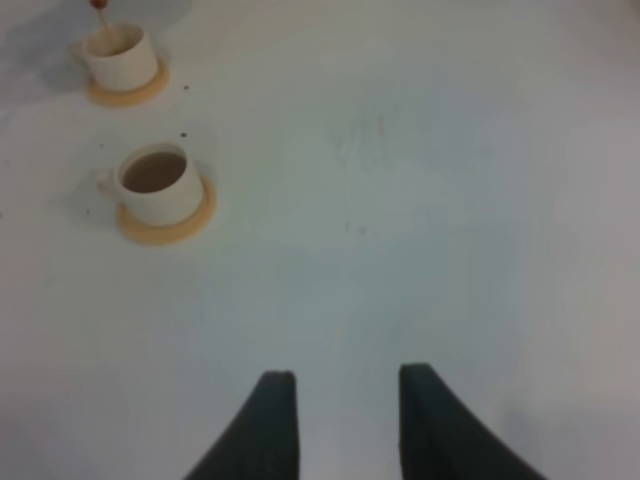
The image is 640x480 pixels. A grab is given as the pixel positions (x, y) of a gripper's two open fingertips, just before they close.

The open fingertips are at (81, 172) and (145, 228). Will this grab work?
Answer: No

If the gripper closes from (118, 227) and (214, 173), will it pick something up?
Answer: Yes

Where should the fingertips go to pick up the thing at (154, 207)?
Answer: [[114, 215], [213, 177]]

